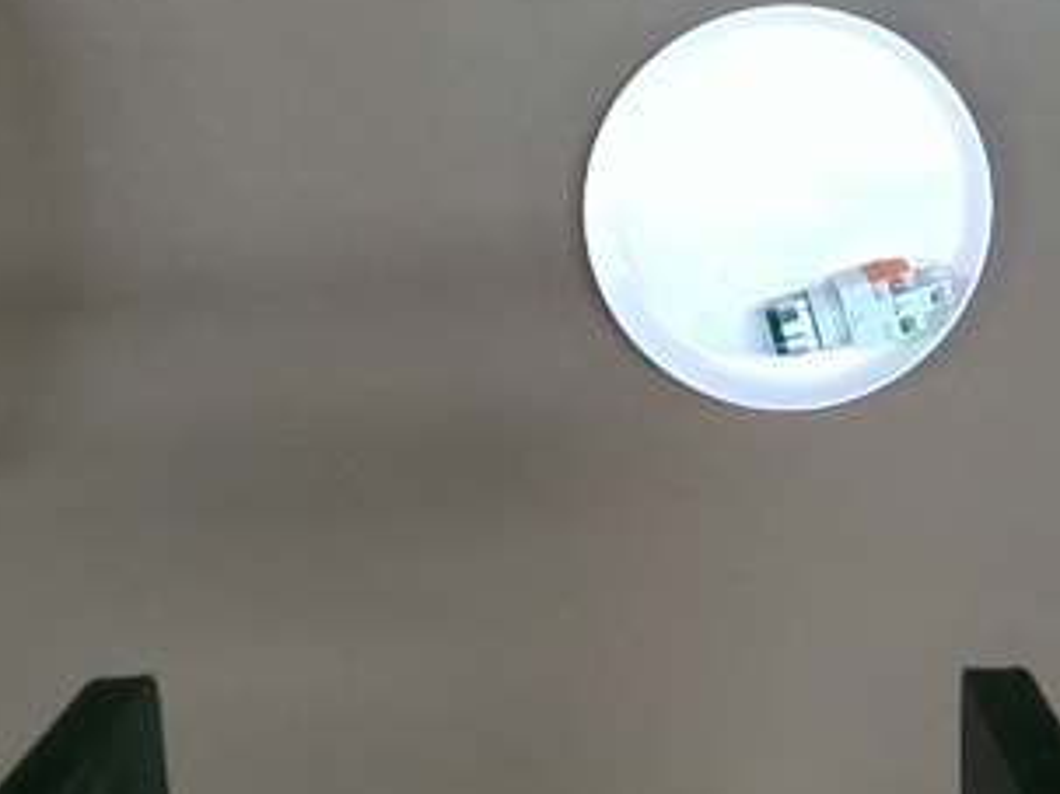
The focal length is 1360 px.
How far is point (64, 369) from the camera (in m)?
0.64
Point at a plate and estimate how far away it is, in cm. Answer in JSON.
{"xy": [788, 148], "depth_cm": 62.1}
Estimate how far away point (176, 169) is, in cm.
63.3
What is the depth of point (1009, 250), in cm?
63.4
